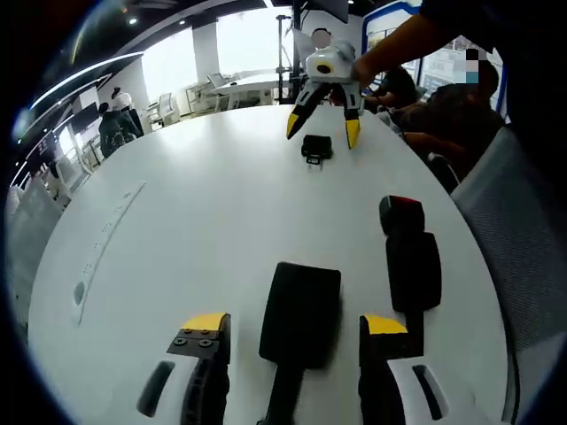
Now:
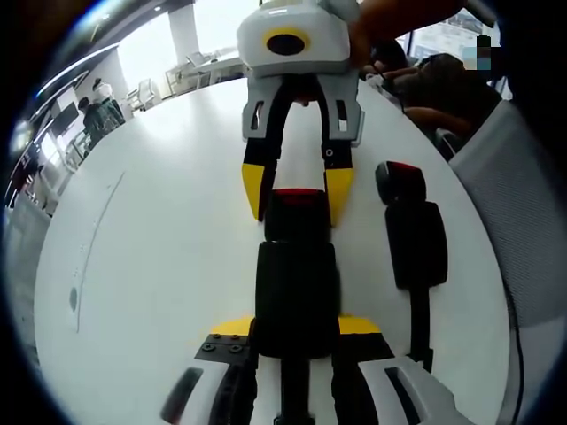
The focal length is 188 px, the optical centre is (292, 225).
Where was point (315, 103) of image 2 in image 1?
[329, 136]
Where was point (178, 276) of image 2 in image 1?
[190, 285]
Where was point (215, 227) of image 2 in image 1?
[230, 245]
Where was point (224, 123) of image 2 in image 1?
[243, 146]
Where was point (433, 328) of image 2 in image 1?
[427, 349]
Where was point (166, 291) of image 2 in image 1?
[176, 297]
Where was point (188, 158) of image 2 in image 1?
[207, 177]
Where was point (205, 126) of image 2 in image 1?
[225, 149]
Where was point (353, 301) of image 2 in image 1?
[352, 320]
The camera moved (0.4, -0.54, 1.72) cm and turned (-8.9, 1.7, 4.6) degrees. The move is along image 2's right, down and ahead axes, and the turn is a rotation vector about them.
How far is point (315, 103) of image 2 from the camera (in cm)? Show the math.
Same point in image 1: (329, 136)
Lens distortion: too large to triangulate
Depth by eye ≈ 30.2 cm
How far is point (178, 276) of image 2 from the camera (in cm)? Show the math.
Same point in image 1: (190, 285)
Lens distortion: too large to triangulate
Depth by eye ≈ 13.9 cm
